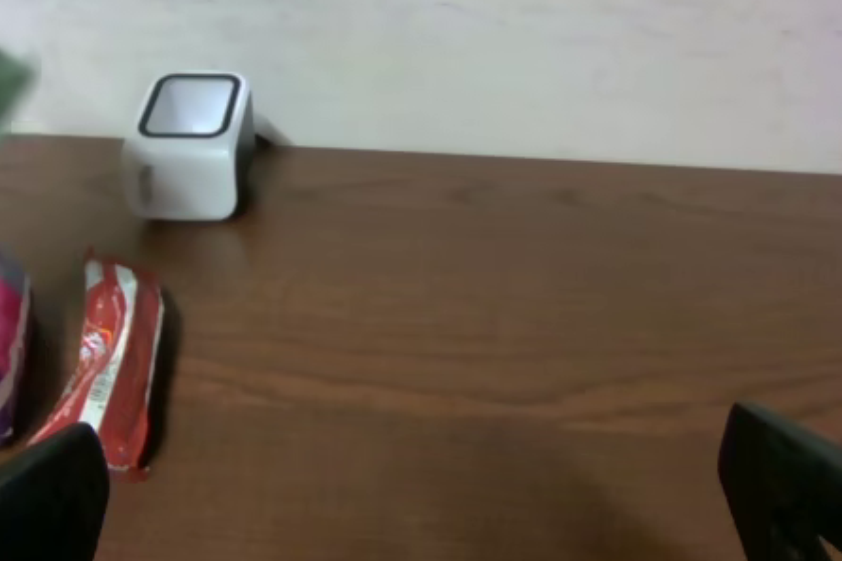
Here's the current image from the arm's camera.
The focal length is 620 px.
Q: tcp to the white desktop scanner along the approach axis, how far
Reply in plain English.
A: Around 14.9 inches forward.
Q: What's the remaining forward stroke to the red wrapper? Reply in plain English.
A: Estimated 6.1 inches.
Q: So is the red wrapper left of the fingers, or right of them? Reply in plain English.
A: It's left for the red wrapper.
